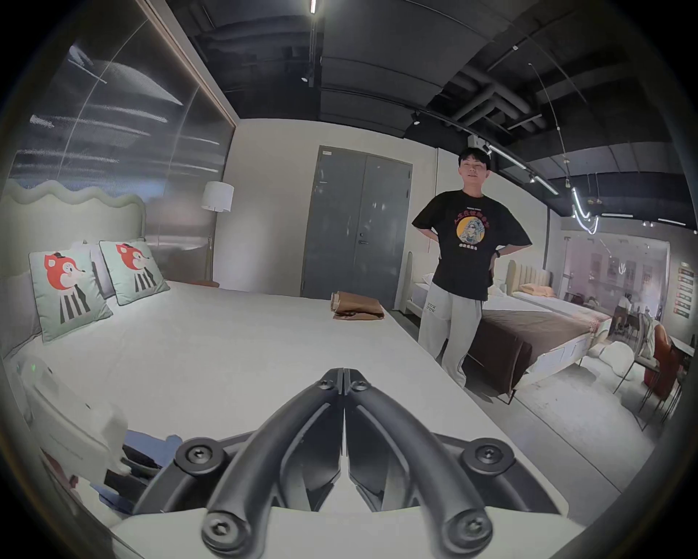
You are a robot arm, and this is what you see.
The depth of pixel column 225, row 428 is 29.2 cm.
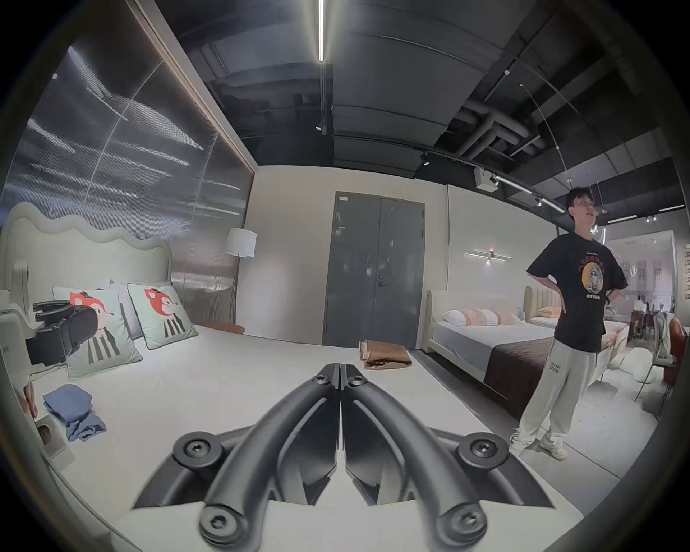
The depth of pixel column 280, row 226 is 291.9 cm.
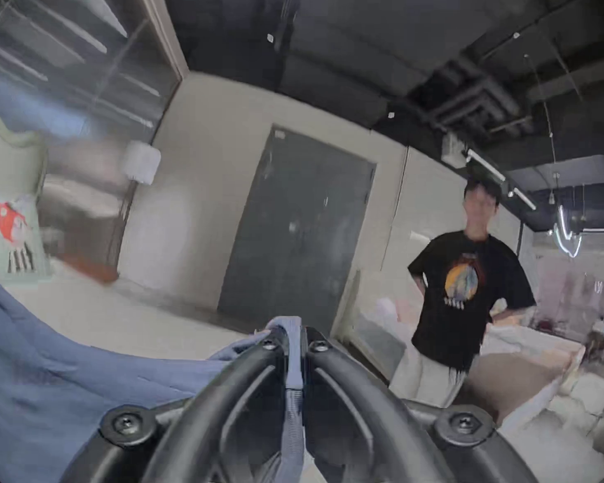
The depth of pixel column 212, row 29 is 229.0 cm.
